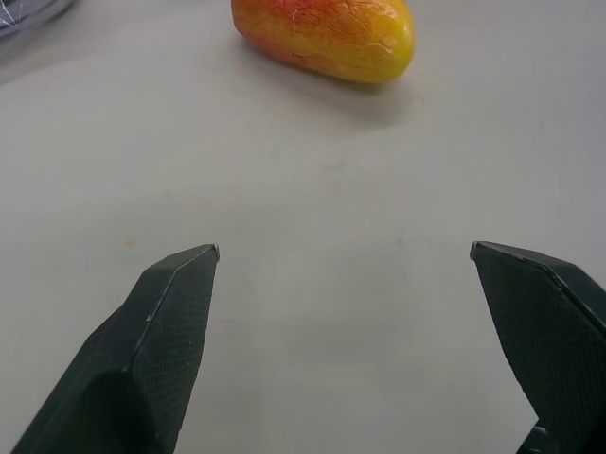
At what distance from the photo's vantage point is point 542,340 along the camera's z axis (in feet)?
0.23

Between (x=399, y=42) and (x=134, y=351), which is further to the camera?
(x=399, y=42)

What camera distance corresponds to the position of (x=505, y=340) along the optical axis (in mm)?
84

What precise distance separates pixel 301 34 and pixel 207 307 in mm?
153

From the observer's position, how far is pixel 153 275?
72mm

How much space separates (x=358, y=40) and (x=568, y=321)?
153 millimetres

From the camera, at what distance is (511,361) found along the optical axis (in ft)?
0.27

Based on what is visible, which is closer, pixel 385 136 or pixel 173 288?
pixel 173 288

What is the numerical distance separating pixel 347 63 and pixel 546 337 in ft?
0.51

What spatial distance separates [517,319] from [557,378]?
0.048 ft

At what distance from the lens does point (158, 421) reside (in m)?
0.06

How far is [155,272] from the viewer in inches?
2.87

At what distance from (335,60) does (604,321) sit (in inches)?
6.44

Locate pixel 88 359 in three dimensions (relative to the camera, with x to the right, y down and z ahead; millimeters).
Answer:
(-33, 20, 57)

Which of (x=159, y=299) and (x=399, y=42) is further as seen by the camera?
(x=399, y=42)

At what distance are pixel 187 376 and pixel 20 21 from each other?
282mm

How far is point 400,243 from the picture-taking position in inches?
5.50

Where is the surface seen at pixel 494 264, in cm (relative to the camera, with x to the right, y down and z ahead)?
(4.7, 0.9, 9.0)

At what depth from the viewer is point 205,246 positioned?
0.10 metres

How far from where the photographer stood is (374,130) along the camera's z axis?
0.19 metres

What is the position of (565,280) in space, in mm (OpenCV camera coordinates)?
(49, 10, 68)
